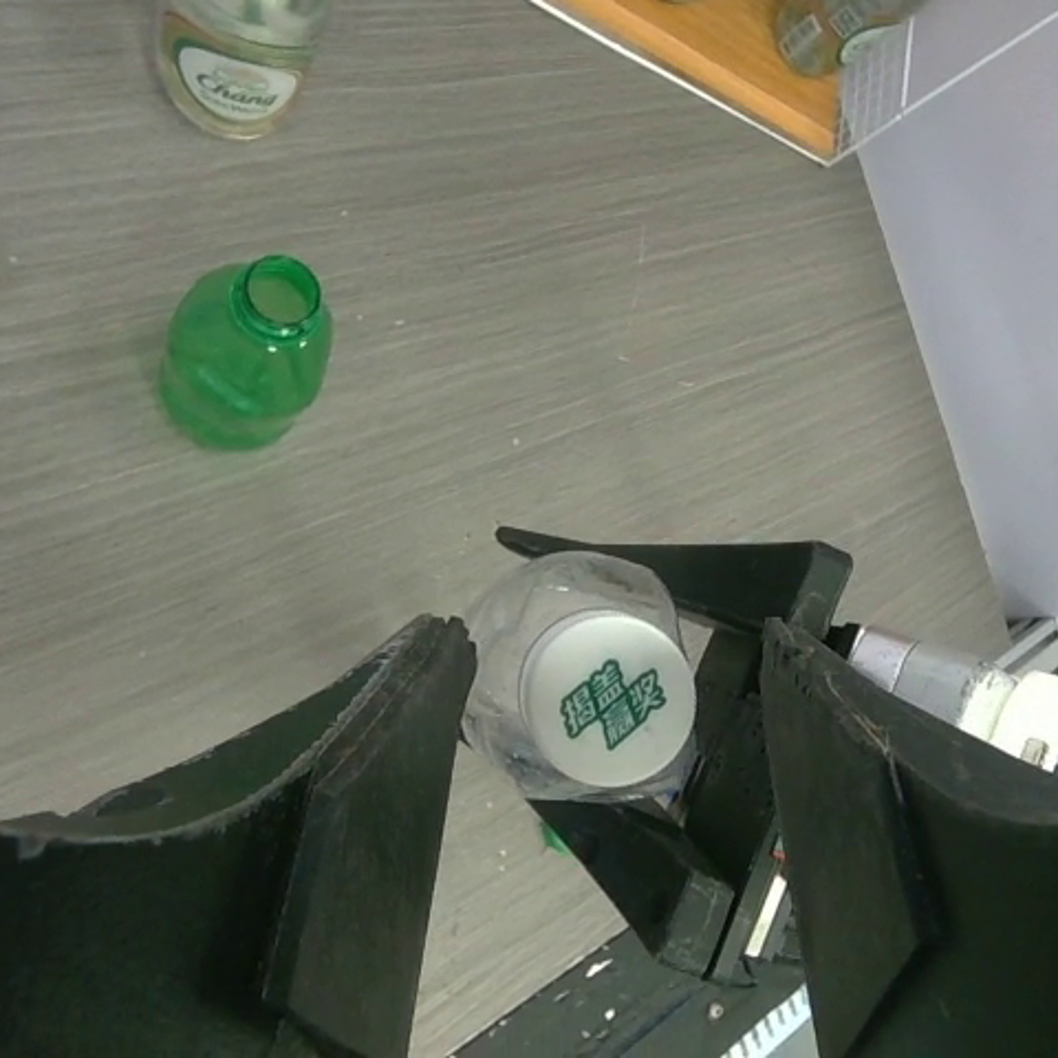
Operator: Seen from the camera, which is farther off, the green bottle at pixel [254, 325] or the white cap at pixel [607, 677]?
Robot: That's the green bottle.
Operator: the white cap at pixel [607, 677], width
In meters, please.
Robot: About 0.030 meters.
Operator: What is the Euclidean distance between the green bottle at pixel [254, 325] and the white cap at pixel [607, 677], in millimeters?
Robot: ~214 millimeters
